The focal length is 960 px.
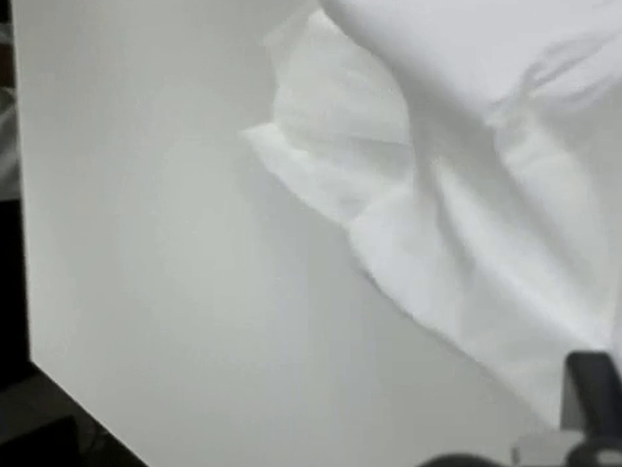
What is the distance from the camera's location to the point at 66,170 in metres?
0.525

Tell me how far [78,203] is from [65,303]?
0.078 meters

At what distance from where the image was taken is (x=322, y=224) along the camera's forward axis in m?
0.398

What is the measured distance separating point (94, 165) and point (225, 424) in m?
0.146

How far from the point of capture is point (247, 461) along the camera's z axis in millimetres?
502

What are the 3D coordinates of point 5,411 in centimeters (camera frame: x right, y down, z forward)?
(-66.6, 39.6, 221.2)

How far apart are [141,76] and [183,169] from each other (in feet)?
0.144

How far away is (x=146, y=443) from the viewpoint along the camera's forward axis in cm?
57.5

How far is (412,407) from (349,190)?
0.336 ft

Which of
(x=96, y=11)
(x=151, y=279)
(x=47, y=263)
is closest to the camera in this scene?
(x=96, y=11)

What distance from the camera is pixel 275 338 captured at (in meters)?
0.449

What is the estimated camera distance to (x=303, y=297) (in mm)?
424

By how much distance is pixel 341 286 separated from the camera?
0.403 metres

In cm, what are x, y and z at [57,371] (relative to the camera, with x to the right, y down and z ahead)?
(-15.7, 8.7, 62.4)

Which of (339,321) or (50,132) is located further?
(50,132)

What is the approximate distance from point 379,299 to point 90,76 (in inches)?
7.35

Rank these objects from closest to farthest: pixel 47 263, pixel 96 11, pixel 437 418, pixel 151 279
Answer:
pixel 437 418 → pixel 96 11 → pixel 151 279 → pixel 47 263

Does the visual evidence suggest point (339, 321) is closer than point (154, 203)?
Yes

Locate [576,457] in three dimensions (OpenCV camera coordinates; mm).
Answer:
(35, 30, 123)

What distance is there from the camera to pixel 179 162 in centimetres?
45.2

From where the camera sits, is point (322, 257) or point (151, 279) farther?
point (151, 279)

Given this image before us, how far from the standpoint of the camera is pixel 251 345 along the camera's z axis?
1.522 feet

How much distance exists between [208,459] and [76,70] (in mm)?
212
